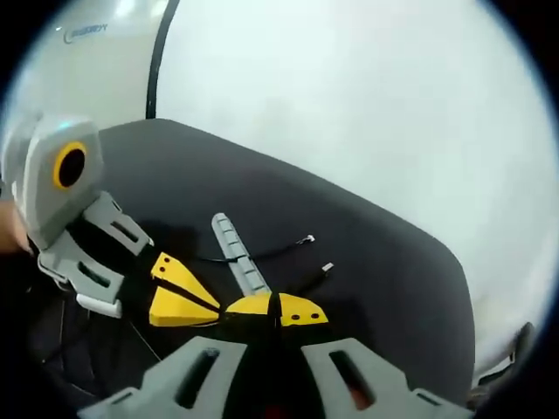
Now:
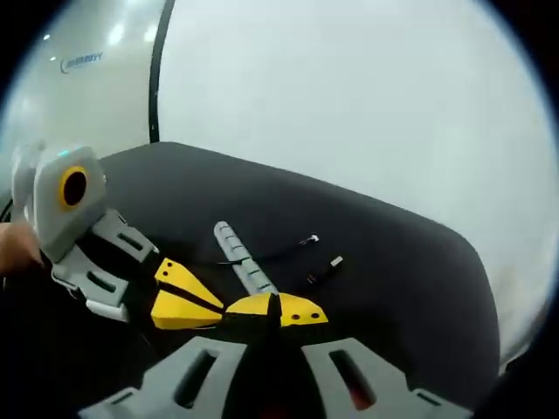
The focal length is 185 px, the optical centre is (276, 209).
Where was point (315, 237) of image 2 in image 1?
[311, 238]
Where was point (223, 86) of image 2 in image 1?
[227, 69]
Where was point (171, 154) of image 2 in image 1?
[167, 133]
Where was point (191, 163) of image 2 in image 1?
[187, 145]
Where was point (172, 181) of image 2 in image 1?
[167, 163]
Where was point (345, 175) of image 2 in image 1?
[343, 174]
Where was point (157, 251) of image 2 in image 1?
[152, 244]
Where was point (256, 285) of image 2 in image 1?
[251, 285]
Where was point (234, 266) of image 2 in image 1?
[230, 264]
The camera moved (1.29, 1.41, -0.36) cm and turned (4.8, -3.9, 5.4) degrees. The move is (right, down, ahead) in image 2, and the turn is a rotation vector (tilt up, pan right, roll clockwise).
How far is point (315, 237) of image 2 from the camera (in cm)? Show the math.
Same point in image 1: (311, 238)
Lens distortion: small
With the camera's turn undone = (311, 238) rotated by (-4.8, 3.9, -5.4) degrees = (328, 251)
Disparity in y = 251 − 237 = 14 px
Pixels from centre = 251 − 209 = 42 px
Depth = (focal length × move down − pixels from centre × move ahead) ÷ disparity = (185 × 1.41 − 42 × (-0.36)) ÷ 14 = (260.85 − (-15.12)) ÷ 14 = 275.97 ÷ 14 = 19.7 cm
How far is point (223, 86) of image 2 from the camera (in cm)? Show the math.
Same point in image 1: (227, 69)
Lens distortion: too large to triangulate
Depth by eye ≈ 42.7 cm
